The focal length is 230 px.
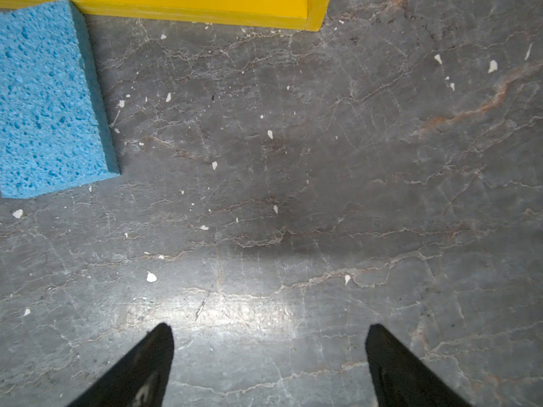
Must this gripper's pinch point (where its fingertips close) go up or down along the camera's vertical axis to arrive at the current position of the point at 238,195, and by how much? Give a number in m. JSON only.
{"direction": "up", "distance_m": 0.056}

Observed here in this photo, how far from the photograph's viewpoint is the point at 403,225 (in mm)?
190

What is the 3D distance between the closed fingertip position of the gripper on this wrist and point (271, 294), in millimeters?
93

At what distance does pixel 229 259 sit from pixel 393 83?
0.627ft

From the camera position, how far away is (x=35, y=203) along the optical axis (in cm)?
17.9

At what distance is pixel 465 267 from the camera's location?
192 mm

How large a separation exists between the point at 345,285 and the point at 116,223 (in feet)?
0.62

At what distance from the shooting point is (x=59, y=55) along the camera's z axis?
0.16 meters

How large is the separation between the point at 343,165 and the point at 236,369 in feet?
0.58

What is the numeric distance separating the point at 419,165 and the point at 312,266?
11.9 centimetres

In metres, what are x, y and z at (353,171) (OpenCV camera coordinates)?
(0.067, -0.025, 0.188)

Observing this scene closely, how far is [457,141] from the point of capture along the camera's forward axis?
0.629 feet

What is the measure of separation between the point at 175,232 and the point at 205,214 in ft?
0.09

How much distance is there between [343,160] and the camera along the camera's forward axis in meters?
0.19

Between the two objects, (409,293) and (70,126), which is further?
(409,293)

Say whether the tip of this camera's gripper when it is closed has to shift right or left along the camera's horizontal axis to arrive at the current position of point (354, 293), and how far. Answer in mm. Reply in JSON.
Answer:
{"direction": "right", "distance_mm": 69}

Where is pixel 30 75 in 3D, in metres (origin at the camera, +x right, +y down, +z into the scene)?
(-0.172, -0.086, 0.163)

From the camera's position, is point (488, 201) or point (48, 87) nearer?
point (48, 87)

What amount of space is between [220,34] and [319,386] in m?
0.28

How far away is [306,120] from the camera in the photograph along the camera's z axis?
0.19 meters

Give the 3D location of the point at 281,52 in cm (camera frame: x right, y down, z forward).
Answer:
(0.8, -11.5, 18.6)

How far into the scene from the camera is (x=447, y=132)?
7.53 inches

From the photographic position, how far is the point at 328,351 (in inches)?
7.36

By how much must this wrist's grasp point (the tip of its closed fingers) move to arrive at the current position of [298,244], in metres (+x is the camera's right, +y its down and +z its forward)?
(0.023, -0.020, 0.092)
